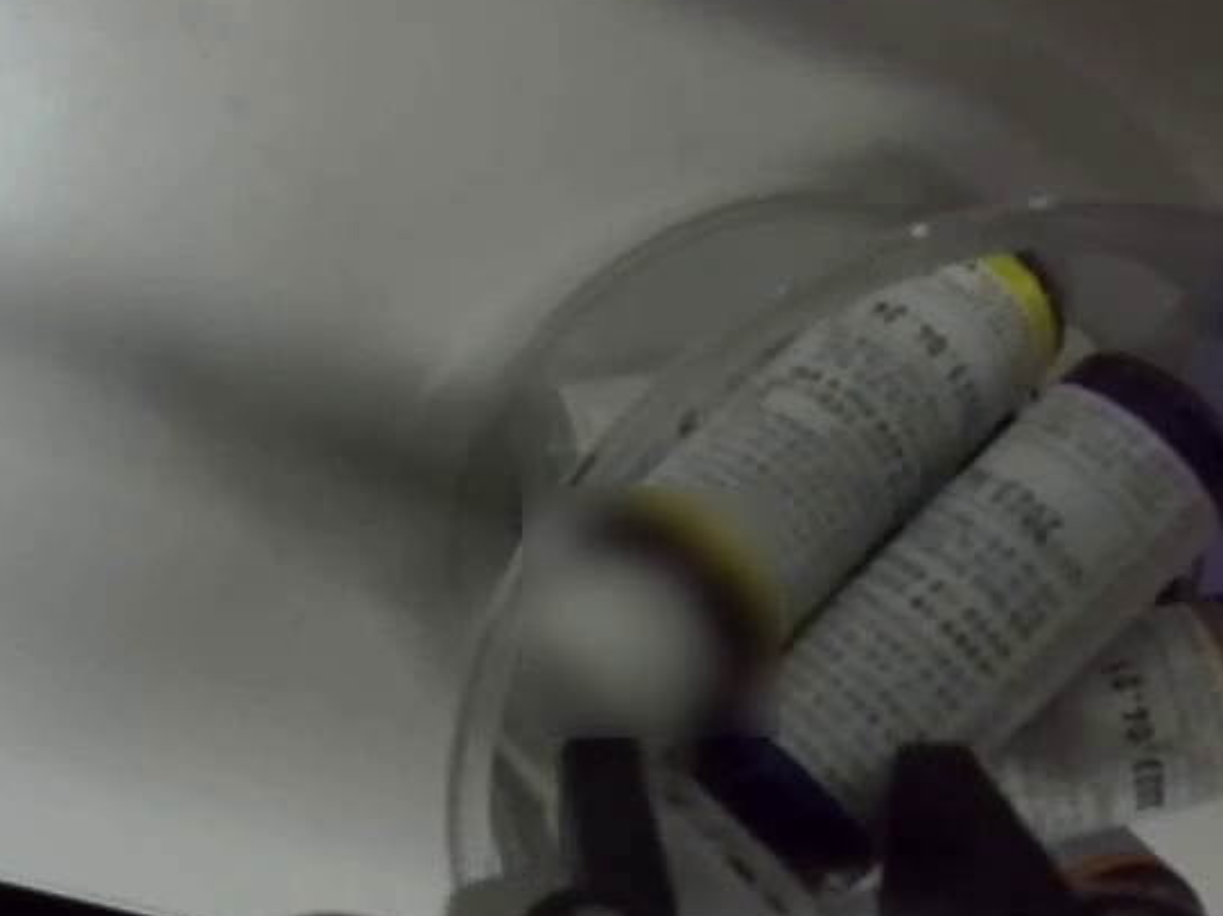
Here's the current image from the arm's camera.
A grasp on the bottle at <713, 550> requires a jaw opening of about 0.02 metres.
